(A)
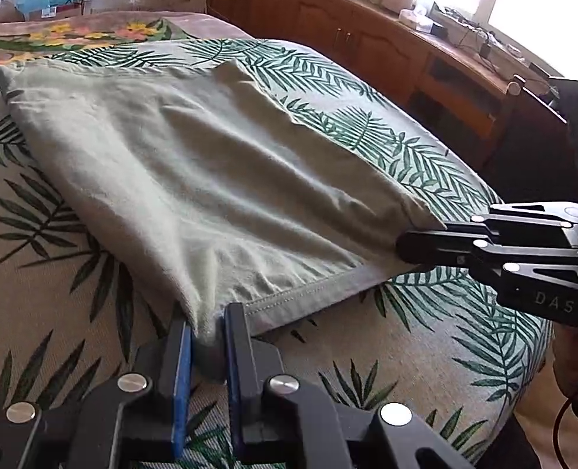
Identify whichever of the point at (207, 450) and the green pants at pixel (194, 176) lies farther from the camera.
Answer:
green pants at pixel (194, 176)
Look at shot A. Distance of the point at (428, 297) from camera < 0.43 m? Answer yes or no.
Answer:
Yes
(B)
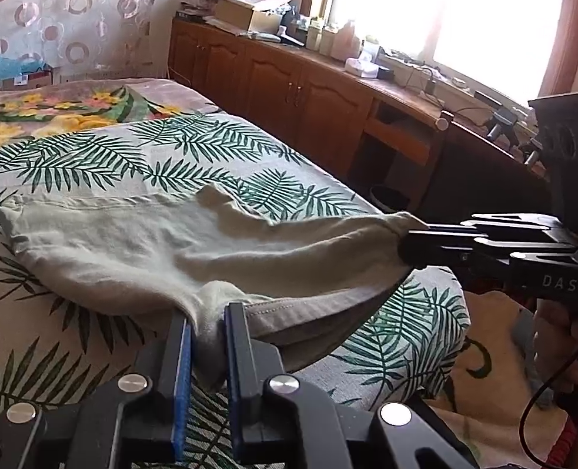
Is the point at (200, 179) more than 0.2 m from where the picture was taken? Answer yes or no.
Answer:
Yes
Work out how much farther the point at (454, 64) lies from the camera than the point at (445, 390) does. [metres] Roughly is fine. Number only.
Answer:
0.99
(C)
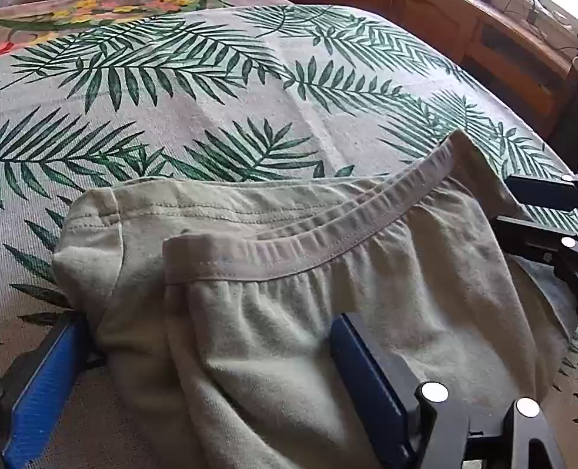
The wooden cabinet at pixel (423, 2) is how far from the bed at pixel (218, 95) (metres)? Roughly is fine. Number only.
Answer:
1.32
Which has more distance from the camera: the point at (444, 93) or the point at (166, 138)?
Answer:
point at (444, 93)
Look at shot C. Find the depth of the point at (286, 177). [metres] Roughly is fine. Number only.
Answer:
0.17
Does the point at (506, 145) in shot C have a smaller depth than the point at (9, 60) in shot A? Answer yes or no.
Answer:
Yes
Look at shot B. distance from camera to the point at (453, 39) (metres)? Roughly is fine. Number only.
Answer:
1.46
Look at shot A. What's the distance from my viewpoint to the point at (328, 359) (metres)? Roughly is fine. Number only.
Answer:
0.16
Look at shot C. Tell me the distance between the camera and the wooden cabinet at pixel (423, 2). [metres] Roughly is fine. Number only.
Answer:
1.10
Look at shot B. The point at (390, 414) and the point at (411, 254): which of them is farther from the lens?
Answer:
point at (411, 254)
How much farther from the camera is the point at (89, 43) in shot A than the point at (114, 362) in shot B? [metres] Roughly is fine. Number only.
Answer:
0.65
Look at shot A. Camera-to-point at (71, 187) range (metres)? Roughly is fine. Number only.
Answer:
0.14
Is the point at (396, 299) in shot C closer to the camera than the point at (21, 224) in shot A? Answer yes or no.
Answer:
Yes
